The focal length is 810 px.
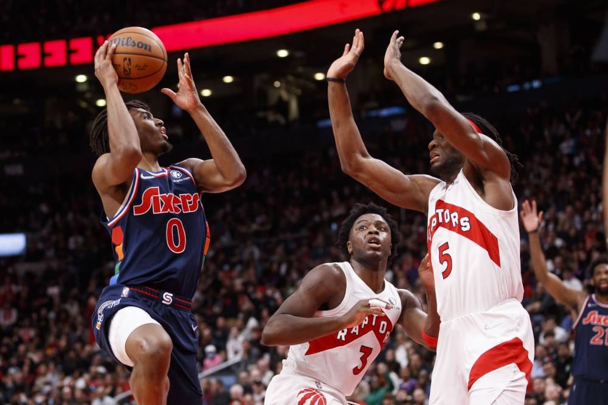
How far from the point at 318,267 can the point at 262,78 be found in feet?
78.3

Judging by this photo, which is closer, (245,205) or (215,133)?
(215,133)

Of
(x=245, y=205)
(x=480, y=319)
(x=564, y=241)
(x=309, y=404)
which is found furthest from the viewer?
(x=245, y=205)

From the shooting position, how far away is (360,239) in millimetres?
5570

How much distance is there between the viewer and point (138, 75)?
17.4 feet

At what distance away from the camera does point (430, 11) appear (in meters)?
21.7

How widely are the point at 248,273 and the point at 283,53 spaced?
28.9 feet

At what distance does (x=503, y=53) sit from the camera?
1045 inches

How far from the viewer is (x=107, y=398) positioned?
46.4 feet

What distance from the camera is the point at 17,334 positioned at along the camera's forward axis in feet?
64.8

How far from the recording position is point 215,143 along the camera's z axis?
544 cm

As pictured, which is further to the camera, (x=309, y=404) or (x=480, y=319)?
(x=309, y=404)

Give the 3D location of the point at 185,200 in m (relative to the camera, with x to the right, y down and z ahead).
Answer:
(-0.76, -0.01, 5.22)

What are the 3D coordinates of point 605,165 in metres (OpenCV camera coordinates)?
(0.97, -0.12, 2.61)

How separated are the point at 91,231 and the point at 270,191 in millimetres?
5609

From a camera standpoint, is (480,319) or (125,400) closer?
(480,319)

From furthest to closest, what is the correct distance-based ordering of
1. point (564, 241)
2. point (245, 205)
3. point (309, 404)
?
point (245, 205) → point (564, 241) → point (309, 404)

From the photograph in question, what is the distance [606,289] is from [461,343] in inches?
126

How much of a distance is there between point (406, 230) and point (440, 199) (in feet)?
42.2

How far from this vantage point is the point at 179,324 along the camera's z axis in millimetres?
4973

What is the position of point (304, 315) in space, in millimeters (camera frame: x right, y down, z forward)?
(2, 708, 5086)

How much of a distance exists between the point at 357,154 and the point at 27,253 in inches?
850

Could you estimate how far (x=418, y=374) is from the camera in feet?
37.7
